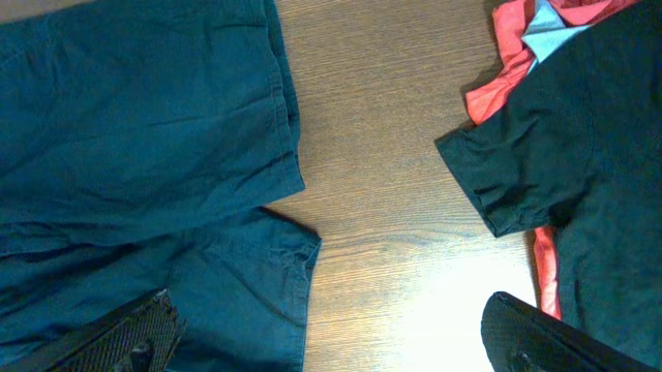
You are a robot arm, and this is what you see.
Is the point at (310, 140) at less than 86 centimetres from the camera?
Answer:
yes
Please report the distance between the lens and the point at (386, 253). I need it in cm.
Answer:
37.4 centimetres.
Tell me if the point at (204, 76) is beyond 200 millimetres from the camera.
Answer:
yes
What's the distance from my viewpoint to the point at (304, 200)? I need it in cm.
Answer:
It's 37.7 centimetres away.
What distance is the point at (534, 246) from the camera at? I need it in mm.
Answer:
360 millimetres from the camera.
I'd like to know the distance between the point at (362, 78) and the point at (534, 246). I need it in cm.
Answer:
Best guess: 26.1 centimetres.
